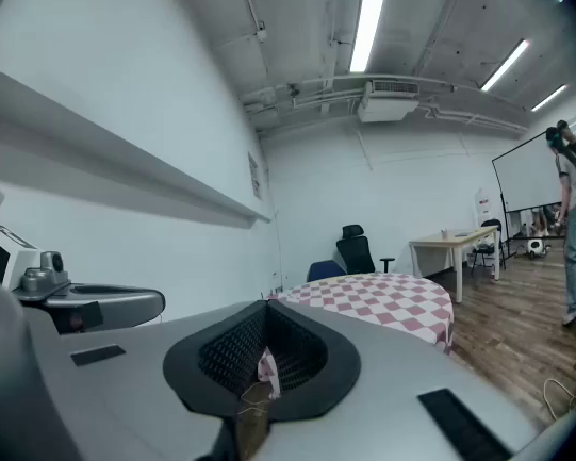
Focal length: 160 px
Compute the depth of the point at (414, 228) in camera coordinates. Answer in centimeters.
Its depth is about 226.6 cm.
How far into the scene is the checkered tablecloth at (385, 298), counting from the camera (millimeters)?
Around 723 mm.
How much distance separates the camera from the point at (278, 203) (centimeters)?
Depth: 247.5 cm.
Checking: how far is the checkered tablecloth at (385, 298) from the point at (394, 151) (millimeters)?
Roughly 2680 mm.
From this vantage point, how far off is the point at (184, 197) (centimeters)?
The point at (184, 197) sits about 78.3 cm away.
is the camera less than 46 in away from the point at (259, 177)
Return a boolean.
false
